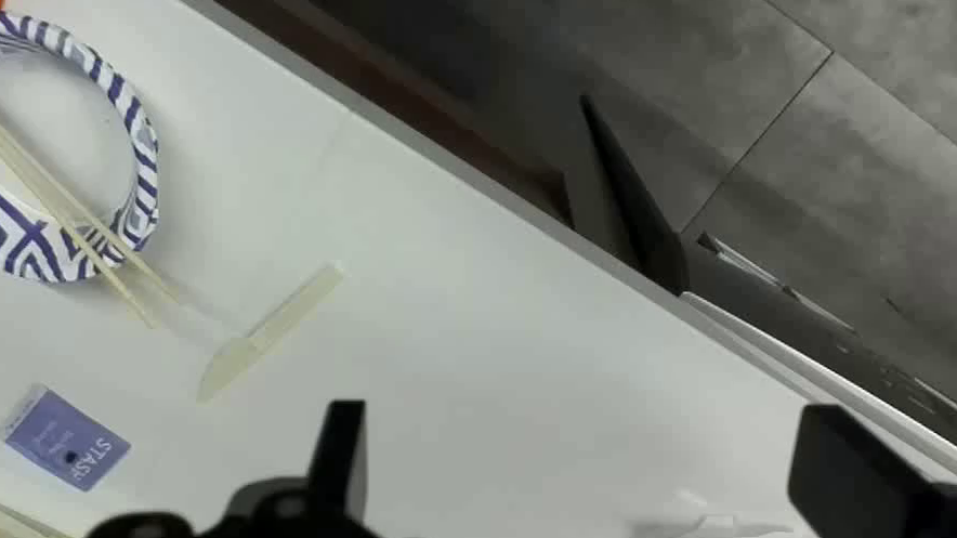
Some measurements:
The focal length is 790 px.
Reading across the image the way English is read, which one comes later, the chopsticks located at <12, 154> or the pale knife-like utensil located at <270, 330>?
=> The pale knife-like utensil.
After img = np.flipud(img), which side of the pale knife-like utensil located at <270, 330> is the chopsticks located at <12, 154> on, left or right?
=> Left.
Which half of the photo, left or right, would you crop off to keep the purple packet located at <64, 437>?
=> Right.
